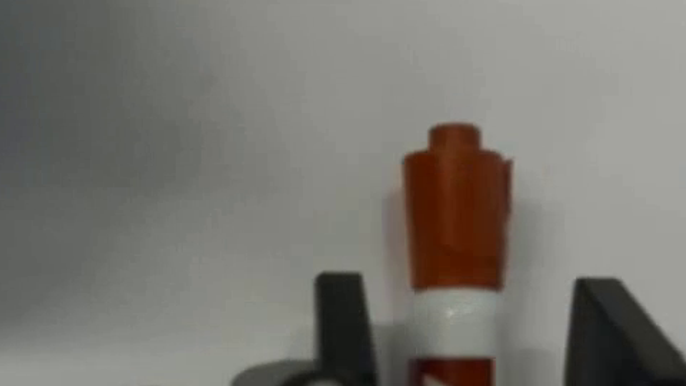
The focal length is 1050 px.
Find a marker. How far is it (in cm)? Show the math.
Position in the image: (455, 176)
Edge pixels: (408, 335), (499, 335)
Size in the image = 499 − 408 = 91 px
Actual size ≈ 1.5 cm
Depth = focal length × actual size ÷ size in the image = 1050 × 1.5 ÷ 91 = 17.3 cm
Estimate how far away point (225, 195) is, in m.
0.190
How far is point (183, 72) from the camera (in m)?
0.193
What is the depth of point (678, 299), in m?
0.201
